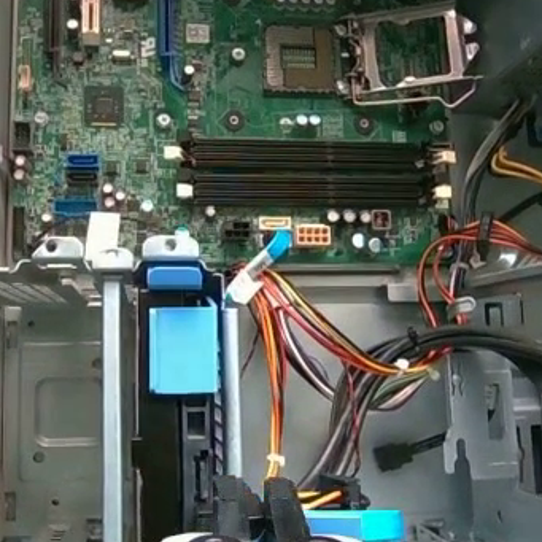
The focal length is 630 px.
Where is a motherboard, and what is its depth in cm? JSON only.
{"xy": [193, 5], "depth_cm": 35.7}
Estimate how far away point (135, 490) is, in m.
0.192
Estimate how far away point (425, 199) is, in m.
0.350
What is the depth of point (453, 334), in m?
0.296
